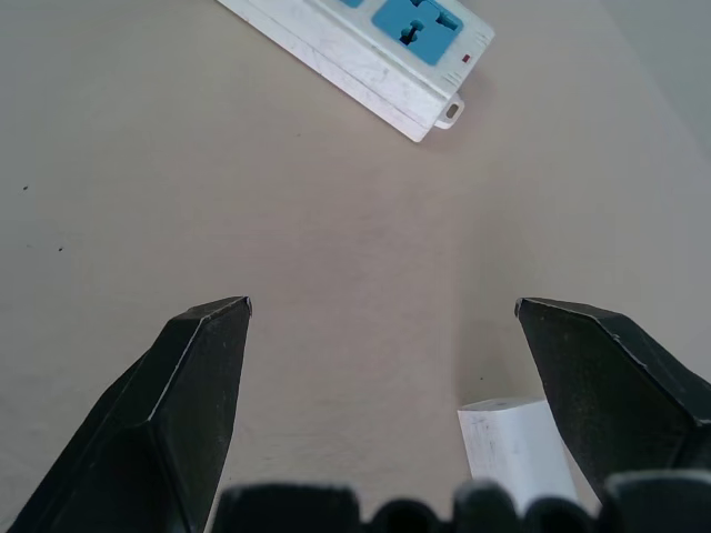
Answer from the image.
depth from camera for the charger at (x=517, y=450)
I'd say 16.1 cm.
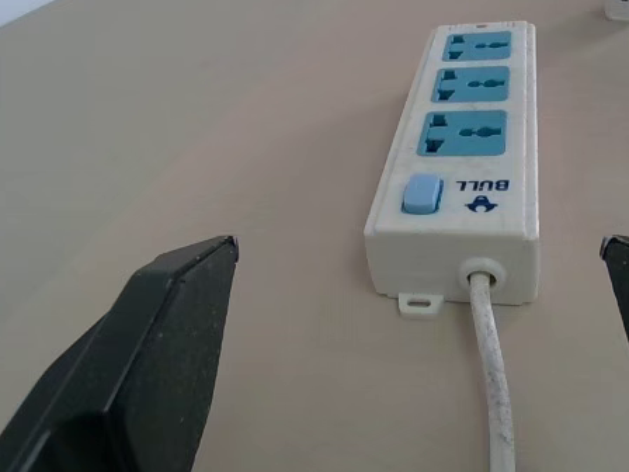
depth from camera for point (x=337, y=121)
I'd say 31.8 cm.
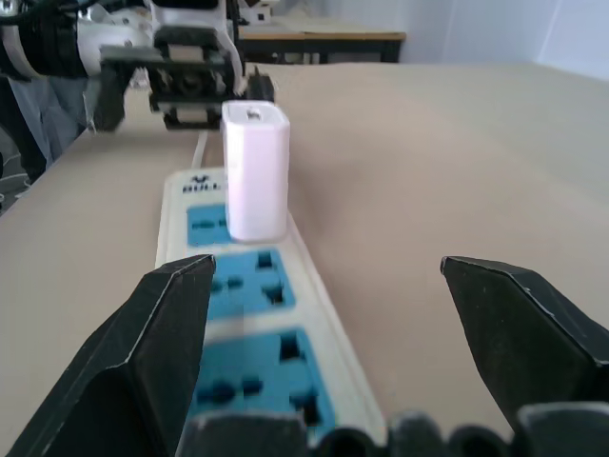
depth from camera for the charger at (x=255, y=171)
I'd say 14.9 cm.
